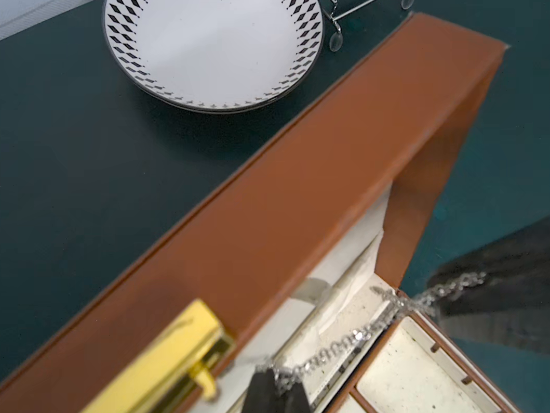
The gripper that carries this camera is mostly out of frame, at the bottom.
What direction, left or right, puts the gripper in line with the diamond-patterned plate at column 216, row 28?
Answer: left
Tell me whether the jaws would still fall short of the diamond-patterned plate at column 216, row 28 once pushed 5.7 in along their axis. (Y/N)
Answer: Y
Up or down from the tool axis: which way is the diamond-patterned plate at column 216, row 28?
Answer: up
